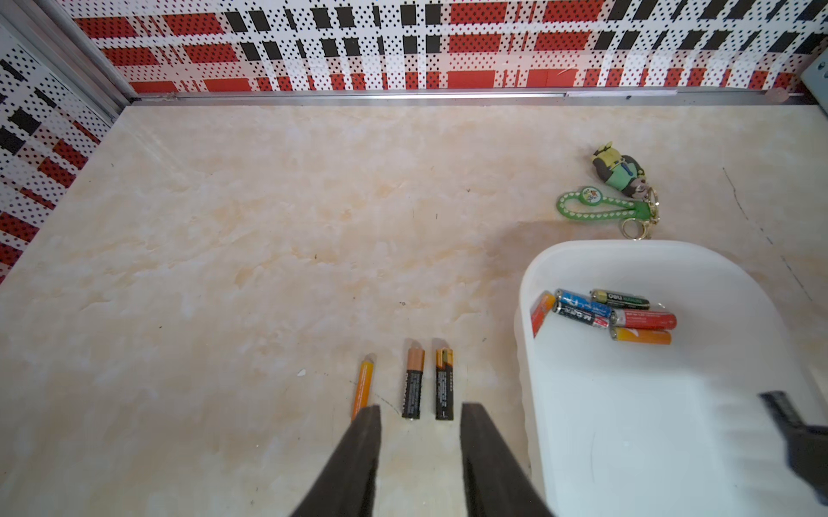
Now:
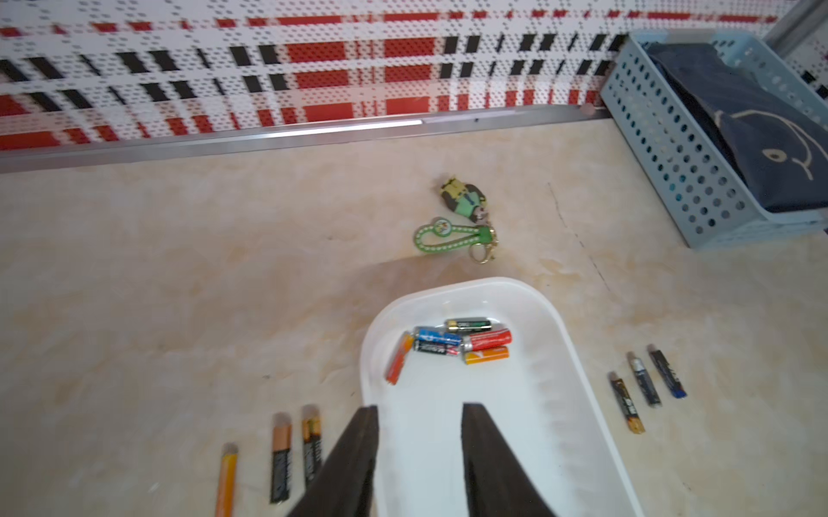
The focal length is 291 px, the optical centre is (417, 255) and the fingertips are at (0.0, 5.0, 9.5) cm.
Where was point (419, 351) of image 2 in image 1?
[560, 314]
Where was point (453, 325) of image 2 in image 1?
[602, 295]
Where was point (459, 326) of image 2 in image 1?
[609, 298]
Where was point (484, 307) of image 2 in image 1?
[646, 281]
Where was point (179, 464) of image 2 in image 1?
[323, 359]
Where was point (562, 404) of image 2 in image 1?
[744, 410]
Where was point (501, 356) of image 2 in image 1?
[660, 341]
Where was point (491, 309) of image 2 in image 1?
[655, 284]
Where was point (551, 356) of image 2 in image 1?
[735, 352]
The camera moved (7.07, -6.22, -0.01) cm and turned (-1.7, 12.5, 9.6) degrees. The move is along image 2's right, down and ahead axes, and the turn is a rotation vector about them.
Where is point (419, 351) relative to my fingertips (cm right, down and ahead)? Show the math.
In image 1: (560, 314)
Lens distortion: small
With the camera's turn undone = (560, 314) rotated by (1.7, -12.5, -9.6) degrees = (494, 283)
Shift in x = 494 - 419 = 75 px
Pixels from centre = 494 - 417 = 77 px
Depth = (focal length × move right - pixels from centre × move ahead) / shift = (291 × 7.07 - 77 × (-0.01)) / 75 = (2057.37 - (-0.77)) / 75 = 2058.14 / 75 = 27.4 cm
Right of the camera ≈ 0.2 cm
Down from the camera ≈ 8.5 cm
From the fingertips = (right, down, depth) - fingertips = (0.2, 8.5, 27.4) - (0.0, 5.0, 9.5) = (0.2, 3.5, 17.9) cm
Would closing now pinch that exact spot? no
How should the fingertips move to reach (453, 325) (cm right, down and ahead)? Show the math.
In image 1: (602, 295)
Lens distortion: small
With the camera's turn undone = (602, 295) rotated by (1.7, -12.5, -9.6) degrees = (525, 259)
Shift in x = 525 - 453 = 72 px
Pixels from centre = 525 - 417 = 108 px
Depth = (focal length × move right - pixels from centre × move ahead) / shift = (291 × 7.07 - 108 × (-0.01)) / 72 = (2057.37 - (-1.08)) / 72 = 2058.45 / 72 = 28.6 cm
Right of the camera ≈ 3.5 cm
Down from the camera ≈ 6.4 cm
From the fingertips = (right, down, depth) - fingertips = (3.5, 6.4, 28.6) - (0.0, 5.0, 9.5) = (3.5, 1.4, 19.1) cm
Would closing now pinch that exact spot? no
